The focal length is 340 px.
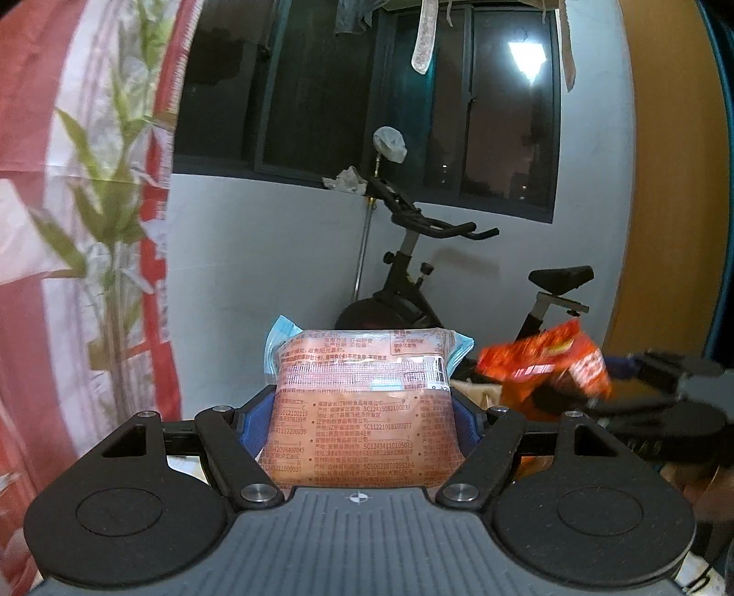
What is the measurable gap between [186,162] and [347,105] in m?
0.986

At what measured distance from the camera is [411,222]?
3.801 feet

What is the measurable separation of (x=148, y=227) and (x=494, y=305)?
132.7 centimetres

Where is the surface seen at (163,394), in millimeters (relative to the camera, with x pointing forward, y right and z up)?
(677, -447, -192)

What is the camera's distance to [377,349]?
14.8cm

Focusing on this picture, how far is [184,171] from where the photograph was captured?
37.35 inches

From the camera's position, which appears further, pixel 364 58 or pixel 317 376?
pixel 364 58

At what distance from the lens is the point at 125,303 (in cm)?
53.0

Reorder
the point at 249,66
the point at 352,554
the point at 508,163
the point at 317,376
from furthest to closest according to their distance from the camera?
the point at 508,163 → the point at 249,66 → the point at 317,376 → the point at 352,554

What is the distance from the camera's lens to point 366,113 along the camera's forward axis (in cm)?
168.1

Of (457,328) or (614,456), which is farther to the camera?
(457,328)

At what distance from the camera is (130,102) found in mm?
411

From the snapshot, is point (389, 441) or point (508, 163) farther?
point (508, 163)

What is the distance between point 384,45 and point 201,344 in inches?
74.19

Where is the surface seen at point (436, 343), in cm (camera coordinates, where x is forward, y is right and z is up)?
(14.9, 3.4, -1.5)

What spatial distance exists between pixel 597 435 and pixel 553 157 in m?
1.529

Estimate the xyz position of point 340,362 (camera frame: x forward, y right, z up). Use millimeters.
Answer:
(144, -8, -22)

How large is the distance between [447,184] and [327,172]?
0.605 metres

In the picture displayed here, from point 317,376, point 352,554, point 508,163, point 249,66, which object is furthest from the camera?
point 508,163

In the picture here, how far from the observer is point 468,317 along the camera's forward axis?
150.7 cm

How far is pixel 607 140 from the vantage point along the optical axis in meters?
0.999

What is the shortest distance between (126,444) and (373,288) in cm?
169.5

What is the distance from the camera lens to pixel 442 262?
5.083 feet
